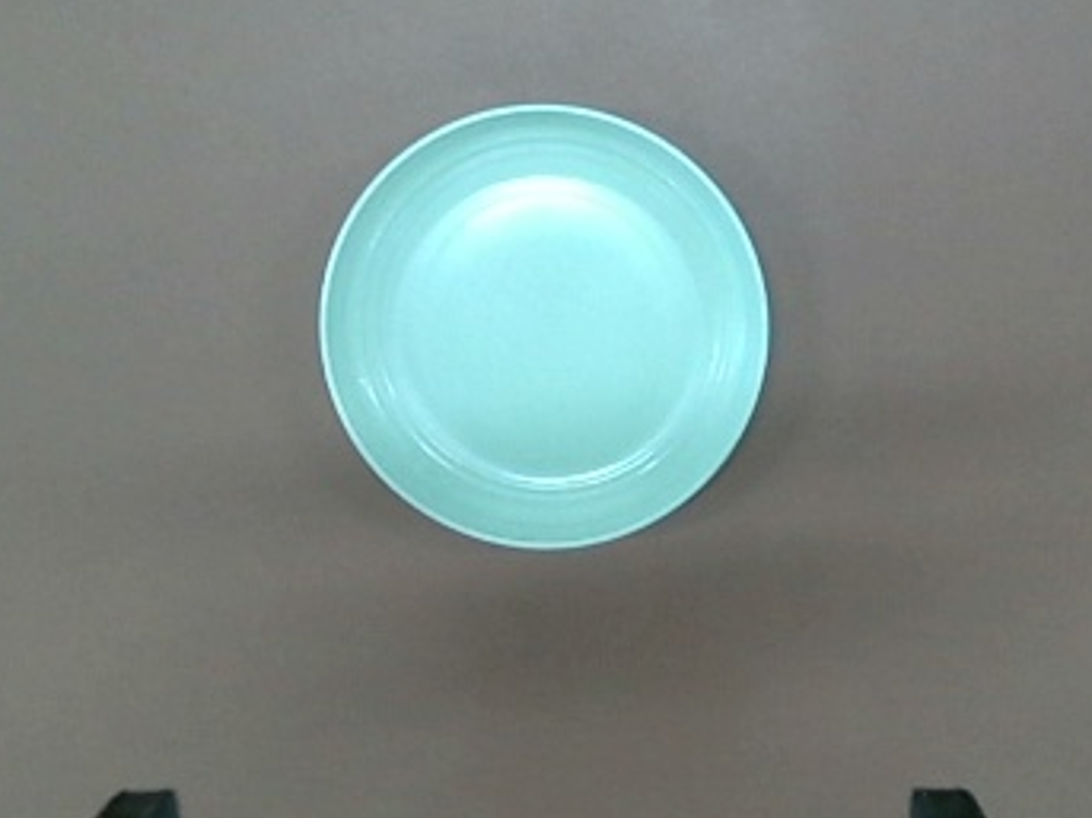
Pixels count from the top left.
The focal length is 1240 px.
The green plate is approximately 7.7 inches in width.
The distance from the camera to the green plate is 22.1 inches.
